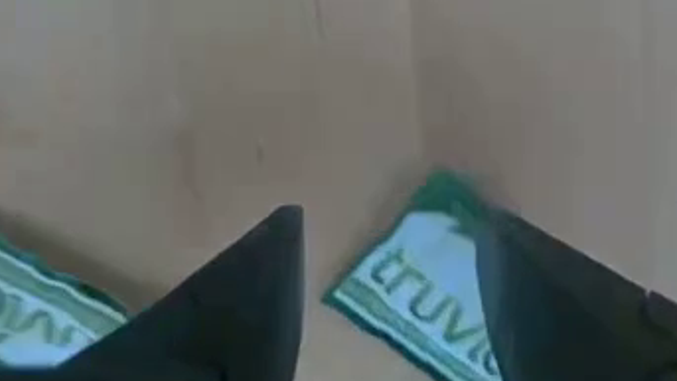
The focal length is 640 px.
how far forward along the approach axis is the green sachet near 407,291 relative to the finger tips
1.9cm
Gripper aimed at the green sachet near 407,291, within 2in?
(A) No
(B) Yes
(B)
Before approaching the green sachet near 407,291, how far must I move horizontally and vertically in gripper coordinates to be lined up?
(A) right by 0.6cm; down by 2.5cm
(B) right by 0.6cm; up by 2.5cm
(A)
